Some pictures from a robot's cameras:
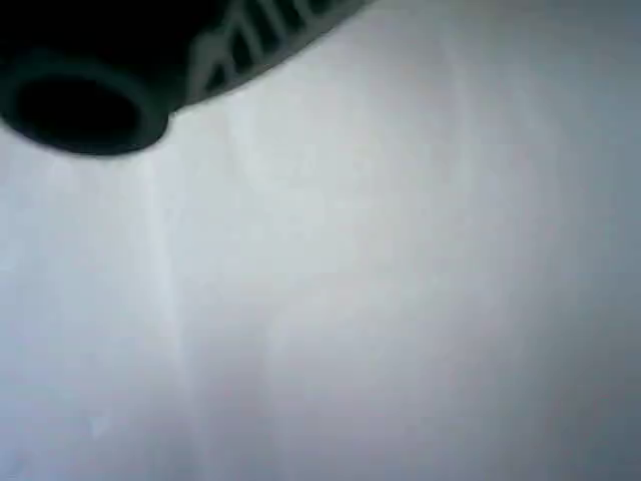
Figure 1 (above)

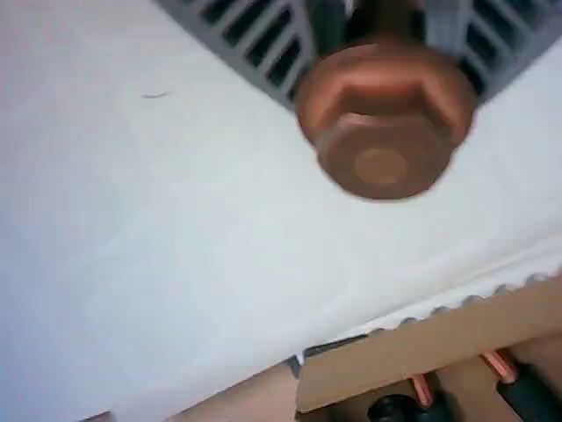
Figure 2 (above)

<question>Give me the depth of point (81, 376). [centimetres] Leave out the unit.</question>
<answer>30.2</answer>
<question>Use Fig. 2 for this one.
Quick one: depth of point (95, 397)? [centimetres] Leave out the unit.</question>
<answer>30.0</answer>
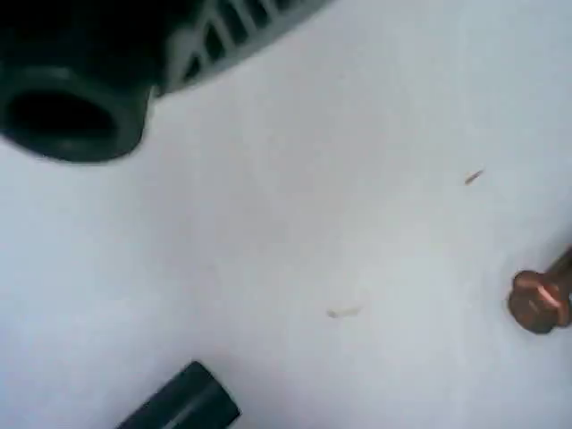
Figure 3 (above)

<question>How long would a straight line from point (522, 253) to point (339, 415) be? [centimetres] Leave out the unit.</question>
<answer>12.8</answer>
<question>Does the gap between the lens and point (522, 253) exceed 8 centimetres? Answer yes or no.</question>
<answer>Yes.</answer>
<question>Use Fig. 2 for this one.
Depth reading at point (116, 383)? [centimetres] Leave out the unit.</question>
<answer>30.3</answer>
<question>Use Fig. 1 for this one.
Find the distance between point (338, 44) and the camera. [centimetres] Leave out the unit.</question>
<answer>18.6</answer>
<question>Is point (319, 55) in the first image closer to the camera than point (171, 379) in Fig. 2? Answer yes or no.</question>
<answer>Yes.</answer>
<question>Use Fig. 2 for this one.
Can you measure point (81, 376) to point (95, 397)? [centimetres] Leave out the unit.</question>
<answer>1.9</answer>
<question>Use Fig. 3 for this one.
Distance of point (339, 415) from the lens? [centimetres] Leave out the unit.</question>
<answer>22.0</answer>
